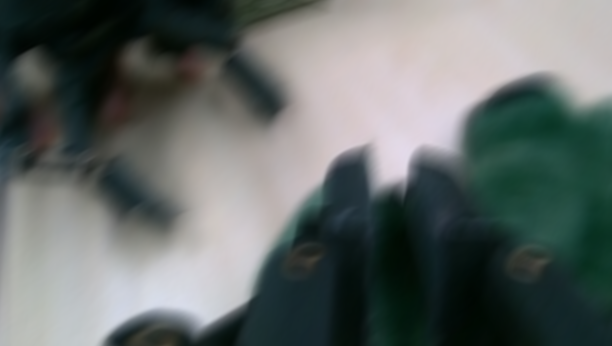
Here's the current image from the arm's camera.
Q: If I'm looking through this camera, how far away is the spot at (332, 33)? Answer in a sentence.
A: The spot at (332, 33) lies at roughly 0.304 m from the camera.
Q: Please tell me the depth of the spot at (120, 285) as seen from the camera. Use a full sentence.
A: The distance from the camera to the spot at (120, 285) comes out to 0.214 m.
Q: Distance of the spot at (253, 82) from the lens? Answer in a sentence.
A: The distance between the lens and the spot at (253, 82) is 0.244 m.
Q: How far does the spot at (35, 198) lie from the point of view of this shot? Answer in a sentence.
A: As far as I can tell, the spot at (35, 198) is 0.256 m from the camera.
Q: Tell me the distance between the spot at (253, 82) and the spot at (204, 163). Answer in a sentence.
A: The spot at (253, 82) and the spot at (204, 163) are 0.053 m apart.
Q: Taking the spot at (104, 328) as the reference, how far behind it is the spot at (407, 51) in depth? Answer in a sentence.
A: How much farther the spot at (407, 51) is than the spot at (104, 328) from the camera: 0.078 m.
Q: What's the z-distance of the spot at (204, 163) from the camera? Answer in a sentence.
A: In this image, the depth of the spot at (204, 163) is roughly 0.252 m.
